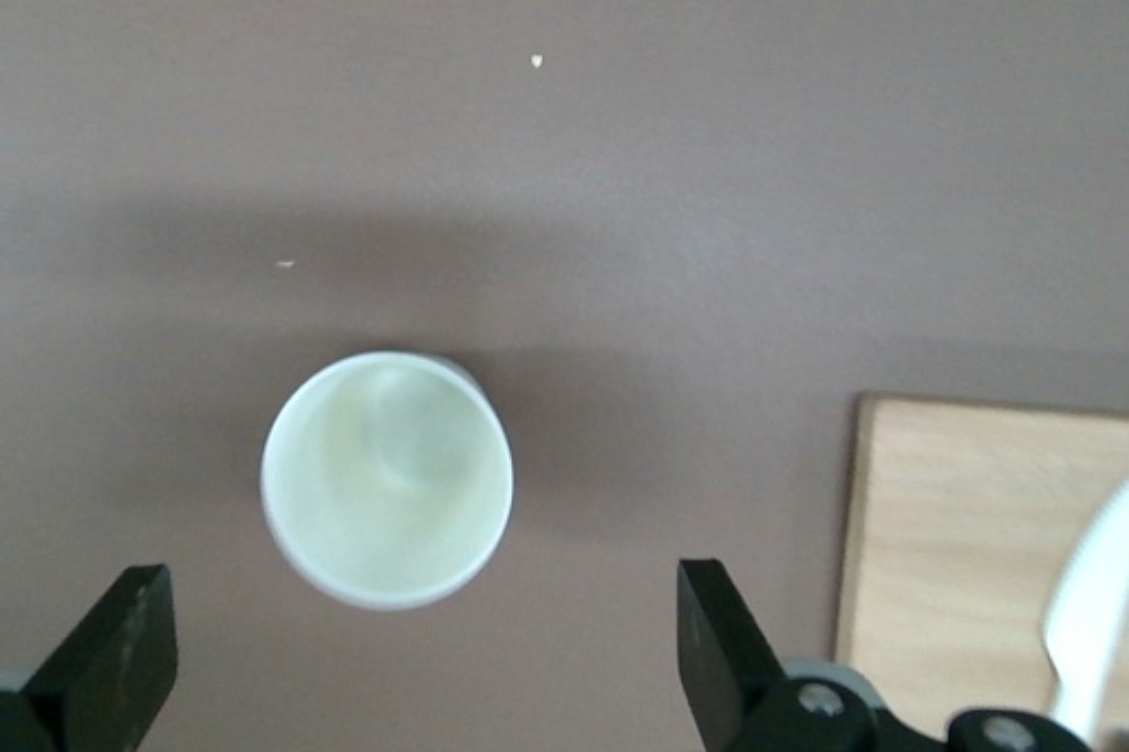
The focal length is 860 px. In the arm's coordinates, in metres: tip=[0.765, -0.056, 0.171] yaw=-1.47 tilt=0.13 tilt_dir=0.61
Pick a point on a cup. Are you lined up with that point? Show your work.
Cup: pixel (384, 464)
Spot straight below the gripper: (478, 415)
Gap right in the picture ≈ -0.038 m
Gap up in the picture ≈ -0.018 m
Picture right, in the arm's axes = (cos(yaw), sin(yaw)) = (cos(-1.47), sin(-1.47)) = (0.101, -0.995)
Picture up, in the arm's axes = (-sin(yaw), cos(yaw)) = (0.995, 0.101)
Move = gap right · picture right + gap up · picture up = -0.038 · (0.101, -0.995) + (-0.018) · (0.995, 0.101) = (-0.022, 0.036) m
New position = tip + move = (0.765, -0.056) + (-0.022, 0.036) = (0.743, -0.020) m
Distance to move = √((-0.022)² + 0.036²) = 0.042 m
Lined up (within 0.02 m)? 0.042 ≥ 0.02, so no
